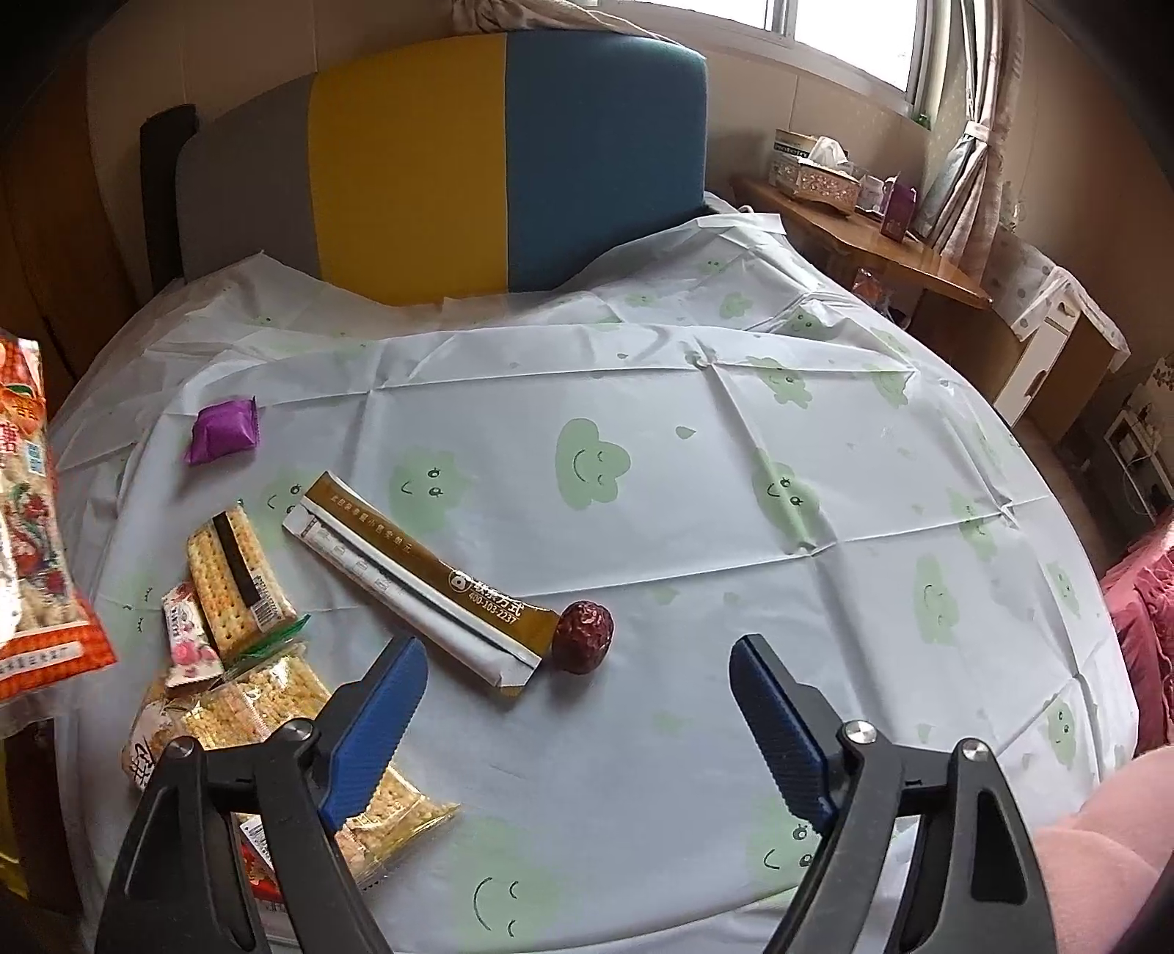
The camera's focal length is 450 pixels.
Query: Suppose the frame were flipped horizontally; would the dried red date then be leftward of the purple packet located at (224, 430)?
Options: no | yes
Result: yes
Query: To approach the purple packet located at (224, 430), should a gripper at the image's centre head left or right in the picture?
Options: left | right
Result: left
Query: In normalised coordinates running from -1 at the right edge to +1 at the left edge, is the tissue box located at (815, 173)'s horizontal coordinate positive or negative?
Options: negative | positive
Result: negative
